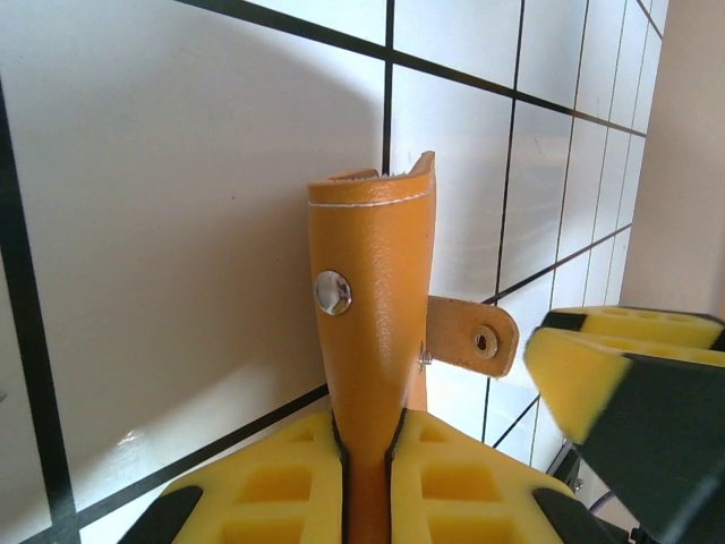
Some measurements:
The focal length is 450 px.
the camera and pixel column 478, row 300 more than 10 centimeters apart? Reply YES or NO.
YES
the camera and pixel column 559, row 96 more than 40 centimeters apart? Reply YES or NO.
NO
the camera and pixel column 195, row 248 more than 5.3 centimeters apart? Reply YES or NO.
YES
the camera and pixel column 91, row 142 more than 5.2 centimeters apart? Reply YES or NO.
YES
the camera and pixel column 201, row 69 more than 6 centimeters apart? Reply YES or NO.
YES
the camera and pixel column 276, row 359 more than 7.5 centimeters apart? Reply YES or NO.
YES
